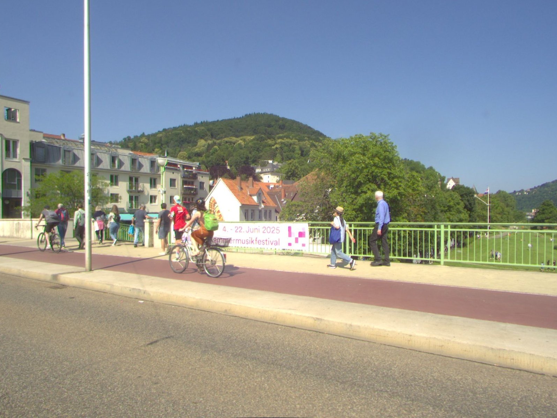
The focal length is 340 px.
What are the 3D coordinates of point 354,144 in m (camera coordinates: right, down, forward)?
(7.14, -5.86, 32.61)

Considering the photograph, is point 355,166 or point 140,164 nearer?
point 355,166

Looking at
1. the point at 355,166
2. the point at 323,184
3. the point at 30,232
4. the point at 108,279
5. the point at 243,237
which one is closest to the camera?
the point at 108,279

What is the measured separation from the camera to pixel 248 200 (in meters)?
53.6

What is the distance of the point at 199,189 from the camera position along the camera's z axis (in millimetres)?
62046

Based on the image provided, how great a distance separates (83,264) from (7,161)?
3961 centimetres

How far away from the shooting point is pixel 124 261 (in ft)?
32.2

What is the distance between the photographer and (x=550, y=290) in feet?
20.0

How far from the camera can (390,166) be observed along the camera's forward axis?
30.1 meters

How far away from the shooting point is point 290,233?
35.5 ft

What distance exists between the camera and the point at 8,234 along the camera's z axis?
2020cm

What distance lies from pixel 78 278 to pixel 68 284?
424mm

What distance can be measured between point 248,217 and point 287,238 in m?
42.4

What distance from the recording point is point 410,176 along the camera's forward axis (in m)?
34.6

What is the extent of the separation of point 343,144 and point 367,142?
2.61 m

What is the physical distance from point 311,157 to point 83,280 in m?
30.1

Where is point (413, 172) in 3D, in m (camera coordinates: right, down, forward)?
(13.40, -3.47, 34.54)

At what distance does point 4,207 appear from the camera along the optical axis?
38272 millimetres

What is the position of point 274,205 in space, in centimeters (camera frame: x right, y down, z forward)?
(-76, -63, 6136)

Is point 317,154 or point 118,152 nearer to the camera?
point 317,154

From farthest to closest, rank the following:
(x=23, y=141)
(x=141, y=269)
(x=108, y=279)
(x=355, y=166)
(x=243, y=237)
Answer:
(x=23, y=141) > (x=355, y=166) > (x=243, y=237) > (x=141, y=269) > (x=108, y=279)

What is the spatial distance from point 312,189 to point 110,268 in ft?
88.4

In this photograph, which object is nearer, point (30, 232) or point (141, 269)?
point (141, 269)
